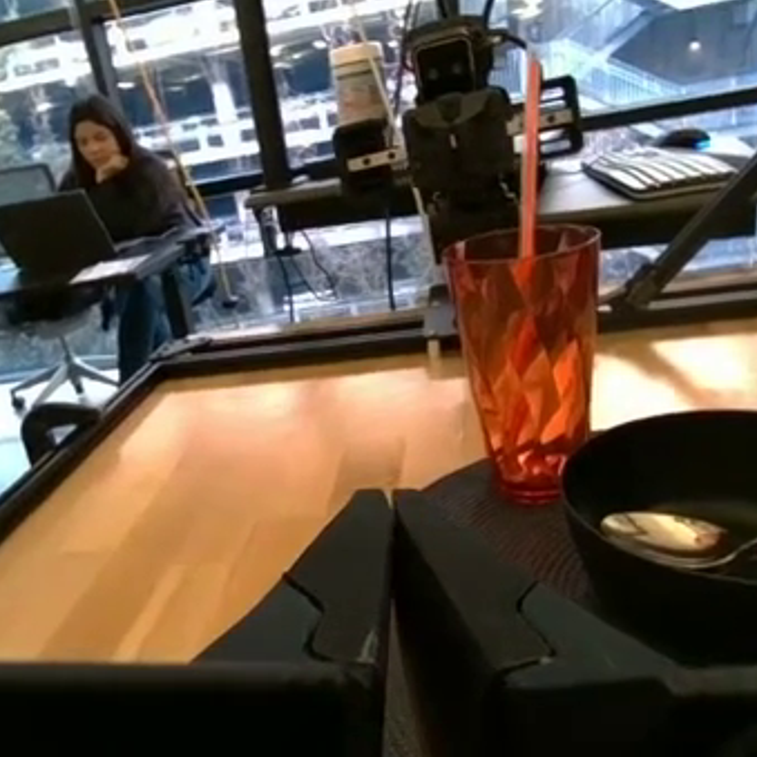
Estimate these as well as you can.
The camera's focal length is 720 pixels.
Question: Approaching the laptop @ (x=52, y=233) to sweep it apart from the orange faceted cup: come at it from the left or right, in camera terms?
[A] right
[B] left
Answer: [A] right

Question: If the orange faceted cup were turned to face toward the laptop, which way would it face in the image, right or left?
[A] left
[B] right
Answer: [A] left

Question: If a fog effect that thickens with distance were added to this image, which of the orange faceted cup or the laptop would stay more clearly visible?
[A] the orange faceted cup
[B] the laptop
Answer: [A] the orange faceted cup

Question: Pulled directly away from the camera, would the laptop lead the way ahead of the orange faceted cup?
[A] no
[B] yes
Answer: [B] yes

